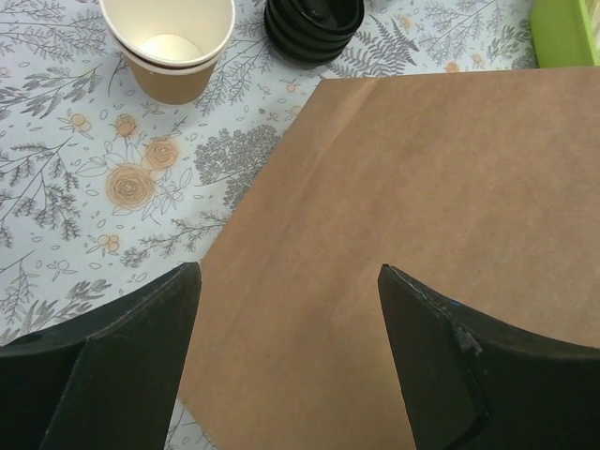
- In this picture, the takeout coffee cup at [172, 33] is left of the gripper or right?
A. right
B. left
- B.
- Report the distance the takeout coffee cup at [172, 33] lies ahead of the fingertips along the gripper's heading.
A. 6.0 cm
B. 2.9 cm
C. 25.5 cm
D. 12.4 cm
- C.
